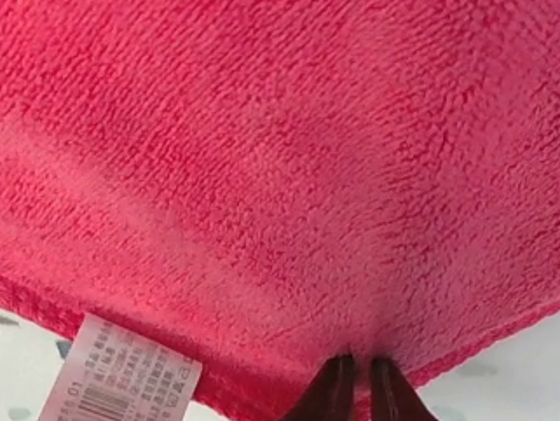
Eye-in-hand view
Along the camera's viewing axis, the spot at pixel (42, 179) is 120 millimeters out.
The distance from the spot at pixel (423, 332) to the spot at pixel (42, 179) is 74 millimeters.
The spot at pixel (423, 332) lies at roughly 132 millimeters from the camera.
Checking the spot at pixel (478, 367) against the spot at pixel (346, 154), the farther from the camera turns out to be the spot at pixel (478, 367).
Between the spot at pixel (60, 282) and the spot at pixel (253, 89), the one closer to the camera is the spot at pixel (253, 89).
